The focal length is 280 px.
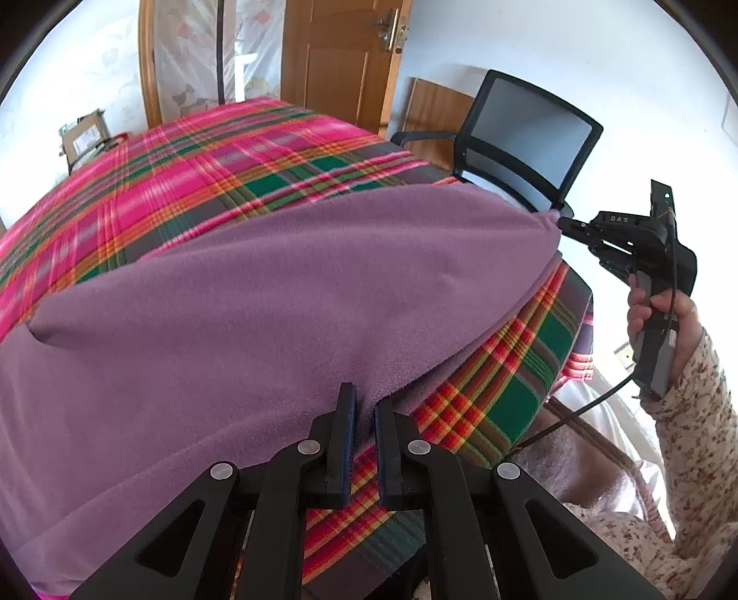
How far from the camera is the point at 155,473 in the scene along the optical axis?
92 mm

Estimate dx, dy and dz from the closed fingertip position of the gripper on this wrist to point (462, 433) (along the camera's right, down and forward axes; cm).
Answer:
(5.0, 2.7, 0.2)

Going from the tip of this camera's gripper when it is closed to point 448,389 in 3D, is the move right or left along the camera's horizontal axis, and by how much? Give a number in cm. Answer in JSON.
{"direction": "right", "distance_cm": 4.5}

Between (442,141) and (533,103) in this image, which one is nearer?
(533,103)

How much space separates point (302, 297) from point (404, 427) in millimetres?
89

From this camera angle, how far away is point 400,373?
12.8 centimetres

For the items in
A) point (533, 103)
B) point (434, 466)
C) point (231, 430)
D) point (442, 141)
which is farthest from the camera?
point (442, 141)

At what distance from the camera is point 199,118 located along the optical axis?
1.229ft

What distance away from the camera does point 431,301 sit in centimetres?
15.9

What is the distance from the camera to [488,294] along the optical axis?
0.173m

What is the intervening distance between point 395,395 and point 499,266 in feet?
0.420

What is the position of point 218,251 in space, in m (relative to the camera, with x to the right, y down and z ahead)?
(-0.093, -0.040, 0.158)

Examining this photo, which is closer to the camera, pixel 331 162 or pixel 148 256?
pixel 148 256

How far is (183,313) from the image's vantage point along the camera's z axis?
137 millimetres

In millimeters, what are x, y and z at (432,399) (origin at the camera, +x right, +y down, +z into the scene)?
(35, 45, 143)

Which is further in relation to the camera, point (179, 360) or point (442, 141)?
point (442, 141)

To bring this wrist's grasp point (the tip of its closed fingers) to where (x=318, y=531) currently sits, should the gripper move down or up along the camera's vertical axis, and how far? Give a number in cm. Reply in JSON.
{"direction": "down", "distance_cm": 6.4}

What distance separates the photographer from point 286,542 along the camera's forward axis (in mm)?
44

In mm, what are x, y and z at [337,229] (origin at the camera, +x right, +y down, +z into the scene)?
(-19, -57, 184)

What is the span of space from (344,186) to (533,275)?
182 mm

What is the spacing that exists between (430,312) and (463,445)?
2.93 inches

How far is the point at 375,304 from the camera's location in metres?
0.155

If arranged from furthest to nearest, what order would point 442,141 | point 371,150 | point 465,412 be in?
1. point 442,141
2. point 371,150
3. point 465,412

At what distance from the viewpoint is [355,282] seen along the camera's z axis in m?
0.161

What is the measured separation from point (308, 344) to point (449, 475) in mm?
92

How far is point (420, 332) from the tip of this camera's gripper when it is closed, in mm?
41

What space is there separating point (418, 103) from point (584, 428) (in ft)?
3.496
